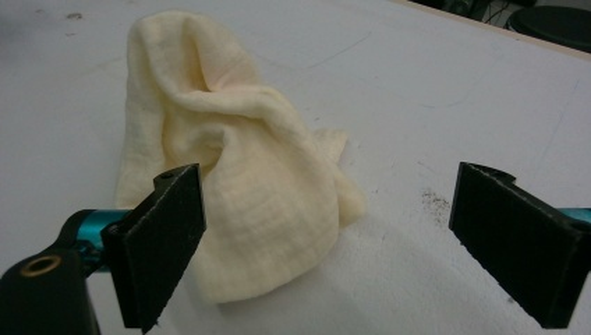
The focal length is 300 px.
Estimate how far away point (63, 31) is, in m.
0.347
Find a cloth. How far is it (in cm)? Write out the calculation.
Position in the image: (209, 119)
Edge pixels: (127, 85), (321, 257)
Apparent size = √((321 − 127)² + (257 − 85)²) = 259 px
Real size ≈ 12.5 cm
Depth = focal length × real size / apparent size = 300 × 12.5 / 259 = 14.5 cm
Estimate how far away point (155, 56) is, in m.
0.126
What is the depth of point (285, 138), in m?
0.142
